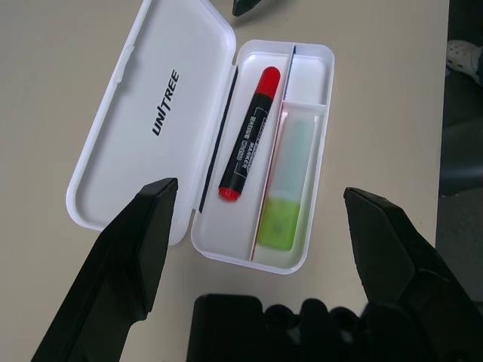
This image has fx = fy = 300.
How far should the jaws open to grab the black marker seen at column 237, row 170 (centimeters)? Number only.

1.7

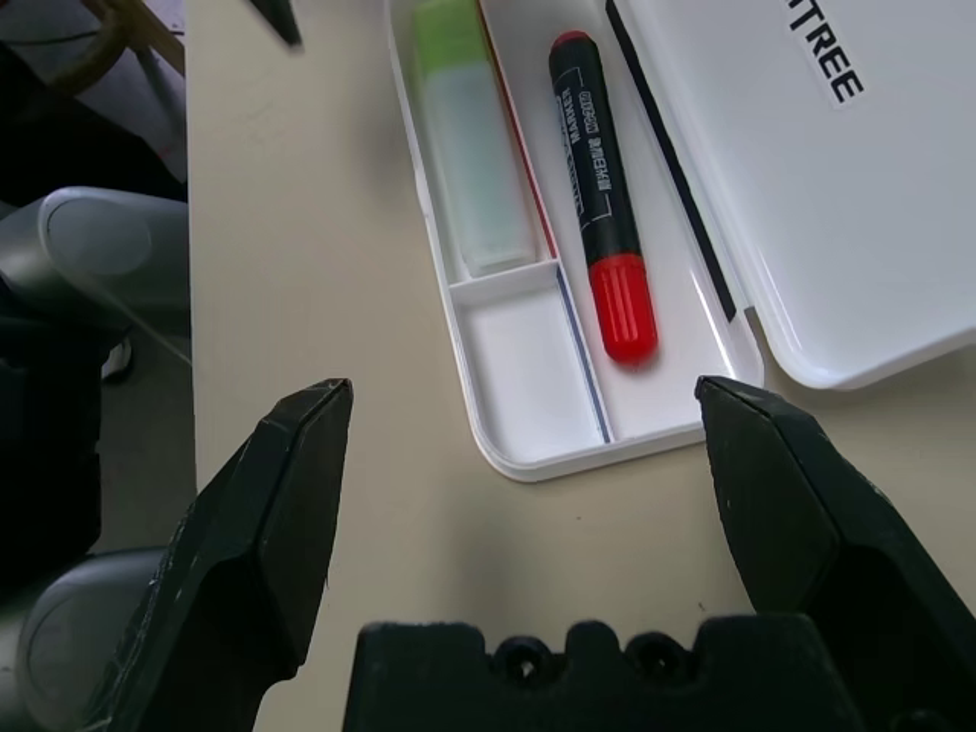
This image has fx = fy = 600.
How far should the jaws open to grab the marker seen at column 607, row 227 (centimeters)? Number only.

1.7

